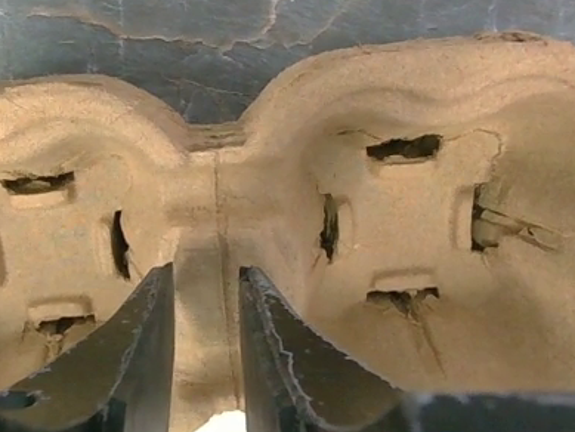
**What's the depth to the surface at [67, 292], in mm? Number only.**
193

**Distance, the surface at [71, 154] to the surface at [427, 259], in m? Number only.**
0.111

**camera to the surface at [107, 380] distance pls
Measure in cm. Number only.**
7.9

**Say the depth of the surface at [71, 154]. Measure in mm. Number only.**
161

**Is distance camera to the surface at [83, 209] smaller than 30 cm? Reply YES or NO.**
YES

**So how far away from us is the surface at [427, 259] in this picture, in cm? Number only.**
20.2

